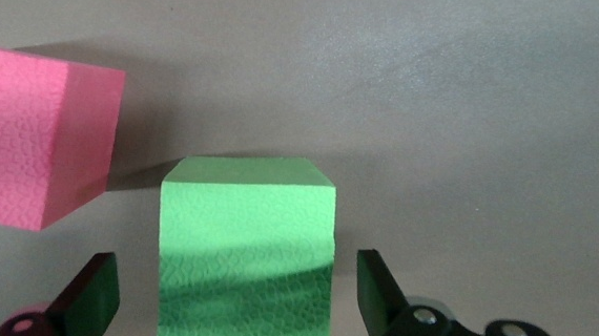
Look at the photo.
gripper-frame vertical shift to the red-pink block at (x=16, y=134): up 5.4 centimetres
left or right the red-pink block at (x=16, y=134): left
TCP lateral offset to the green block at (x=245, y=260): right 0.4 centimetres
